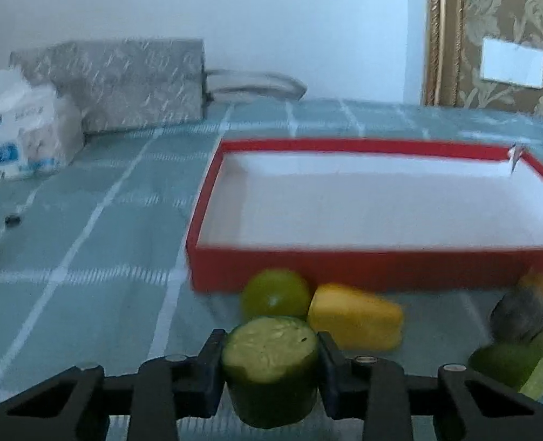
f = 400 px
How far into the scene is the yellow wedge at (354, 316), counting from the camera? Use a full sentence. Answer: Seen from the camera, the yellow wedge at (354, 316) lies at a depth of 18.6 centimetres.
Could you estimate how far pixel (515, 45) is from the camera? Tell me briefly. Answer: Pixel (515, 45) has a depth from the camera of 69.3 centimetres.
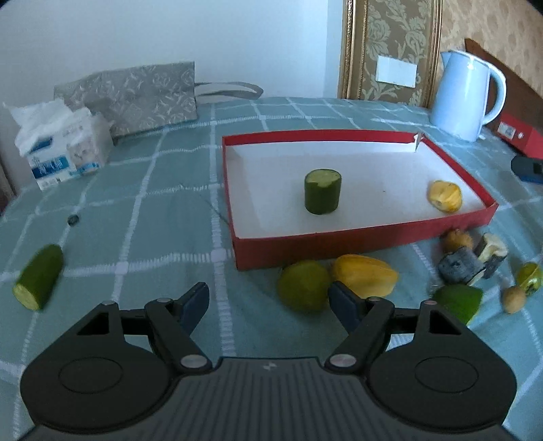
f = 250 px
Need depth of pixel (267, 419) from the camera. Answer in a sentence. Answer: The distance between the camera and pixel (267, 419) comes out to 4.1 centimetres.
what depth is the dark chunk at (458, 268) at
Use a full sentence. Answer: The camera depth at the dark chunk at (458, 268) is 16.3 centimetres.
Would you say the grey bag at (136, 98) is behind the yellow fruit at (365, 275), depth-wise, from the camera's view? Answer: yep
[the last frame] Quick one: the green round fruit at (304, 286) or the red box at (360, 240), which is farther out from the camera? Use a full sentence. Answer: Comparing the red box at (360, 240) with the green round fruit at (304, 286), the object at greater depth is the red box.
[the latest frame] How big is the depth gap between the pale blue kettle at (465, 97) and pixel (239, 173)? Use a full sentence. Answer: From the camera, the pale blue kettle at (465, 97) is more distant than pixel (239, 173) by 13.6 centimetres.
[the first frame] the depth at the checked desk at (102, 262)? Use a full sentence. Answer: The photo places the checked desk at (102, 262) at a depth of 26.2 centimetres.
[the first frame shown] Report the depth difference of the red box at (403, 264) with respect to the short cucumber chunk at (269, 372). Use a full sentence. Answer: Measured from the camera, the red box at (403, 264) sits behind the short cucumber chunk at (269, 372) by 10.5 centimetres.
